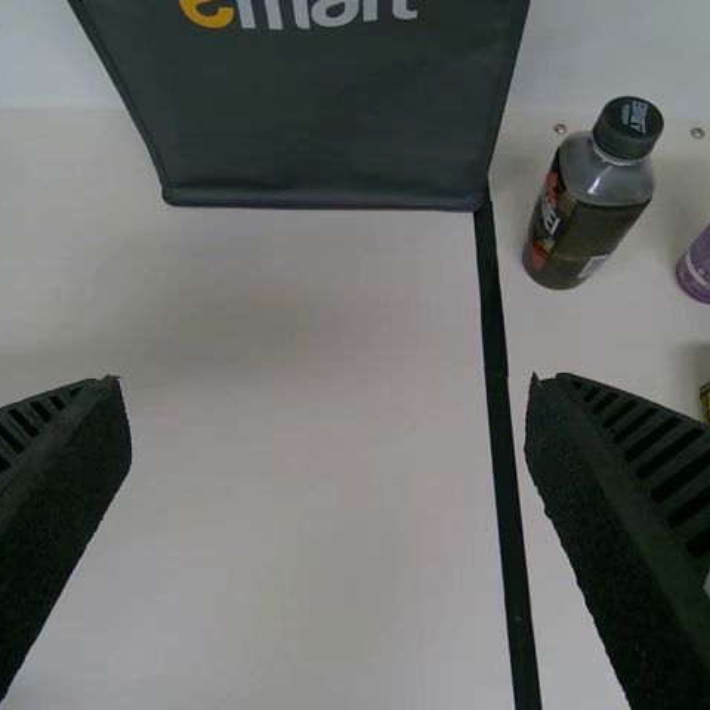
I need the width of the bottle at (x=599, y=178). 7.2cm
